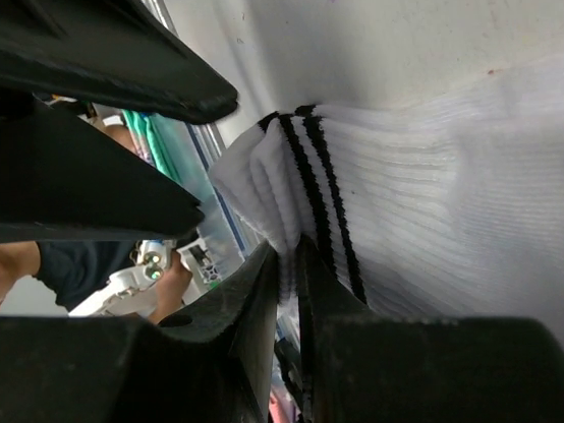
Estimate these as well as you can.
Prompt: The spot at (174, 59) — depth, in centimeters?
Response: 9.4 centimeters

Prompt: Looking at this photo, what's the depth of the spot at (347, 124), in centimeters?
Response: 10.6 centimeters

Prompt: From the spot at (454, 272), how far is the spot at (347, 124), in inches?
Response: 1.8 inches

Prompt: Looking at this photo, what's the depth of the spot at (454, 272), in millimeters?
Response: 92 millimeters

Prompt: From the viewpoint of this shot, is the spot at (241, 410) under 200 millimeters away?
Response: Yes

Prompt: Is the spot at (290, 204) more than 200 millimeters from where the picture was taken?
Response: No

